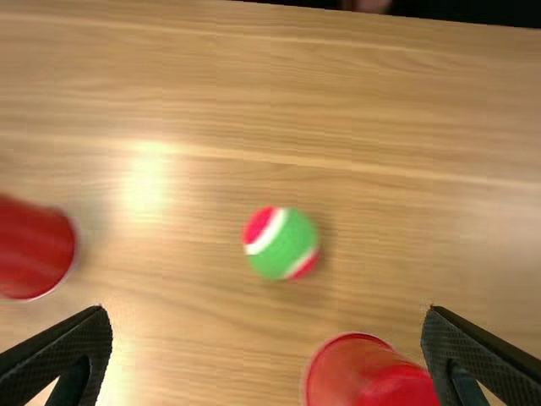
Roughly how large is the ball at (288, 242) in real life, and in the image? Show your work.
Actual size ~ 6.4 cm
Edge pixels: (243, 242), (319, 242)
Size in the image = 319 - 243 = 76 px
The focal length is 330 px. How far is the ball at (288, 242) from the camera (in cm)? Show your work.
Depth = focal length * actual size / size in the image = 330 * 6.4 / 76 = 27.8 cm
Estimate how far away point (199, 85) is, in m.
0.394
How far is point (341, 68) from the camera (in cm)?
40.1
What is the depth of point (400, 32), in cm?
42.2
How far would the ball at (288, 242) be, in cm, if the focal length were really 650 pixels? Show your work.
Depth = focal length * actual size / size in the image = 650 * 6.4 / 76 = 54.7 cm
